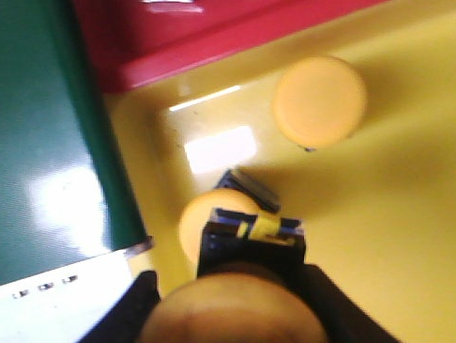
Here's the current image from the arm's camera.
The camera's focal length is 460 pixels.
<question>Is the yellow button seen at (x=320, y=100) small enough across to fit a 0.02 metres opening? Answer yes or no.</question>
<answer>no</answer>
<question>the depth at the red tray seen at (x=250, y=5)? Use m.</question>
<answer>0.261 metres</answer>
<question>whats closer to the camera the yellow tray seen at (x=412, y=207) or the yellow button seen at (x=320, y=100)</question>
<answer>the yellow button</answer>
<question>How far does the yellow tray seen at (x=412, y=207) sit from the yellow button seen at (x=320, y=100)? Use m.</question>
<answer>0.106 metres</answer>
